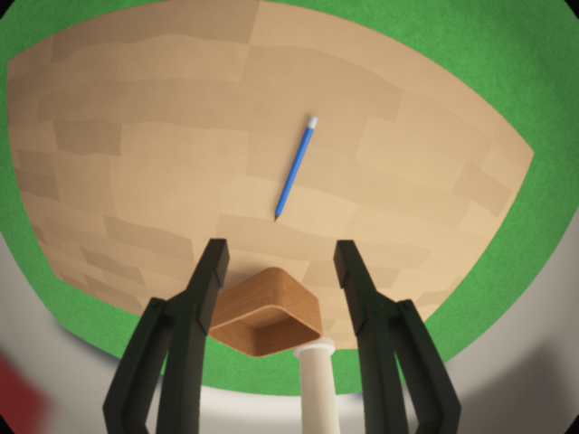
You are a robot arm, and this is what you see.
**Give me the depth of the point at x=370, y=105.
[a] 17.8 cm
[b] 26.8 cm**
a

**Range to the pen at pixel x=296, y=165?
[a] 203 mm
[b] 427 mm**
a

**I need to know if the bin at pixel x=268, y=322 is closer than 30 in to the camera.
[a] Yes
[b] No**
a

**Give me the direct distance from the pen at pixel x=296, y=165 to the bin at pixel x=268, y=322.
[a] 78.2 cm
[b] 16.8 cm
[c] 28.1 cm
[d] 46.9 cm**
c

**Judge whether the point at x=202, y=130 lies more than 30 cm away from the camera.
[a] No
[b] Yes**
a

